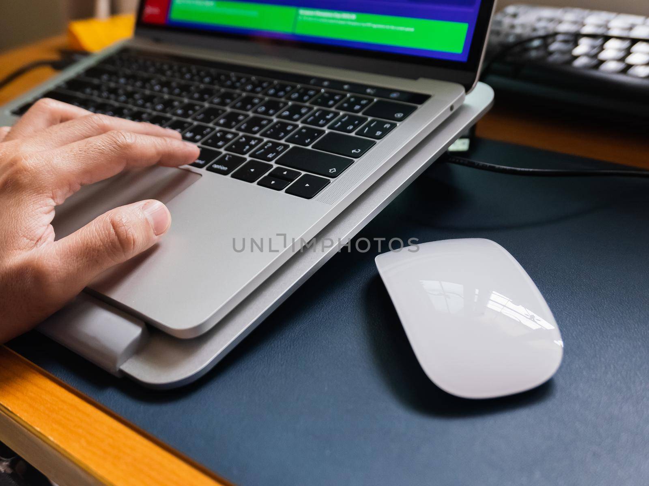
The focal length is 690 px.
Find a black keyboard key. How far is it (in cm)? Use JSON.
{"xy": [314, 161], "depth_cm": 36.0}
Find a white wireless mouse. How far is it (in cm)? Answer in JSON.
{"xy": [473, 317], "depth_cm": 29.5}
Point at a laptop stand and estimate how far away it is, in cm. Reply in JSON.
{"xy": [207, 348], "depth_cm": 29.7}
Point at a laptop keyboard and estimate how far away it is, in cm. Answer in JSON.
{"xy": [246, 114], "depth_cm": 42.4}
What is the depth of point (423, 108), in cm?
38.1
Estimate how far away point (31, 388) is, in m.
0.31
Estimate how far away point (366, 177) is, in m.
0.34
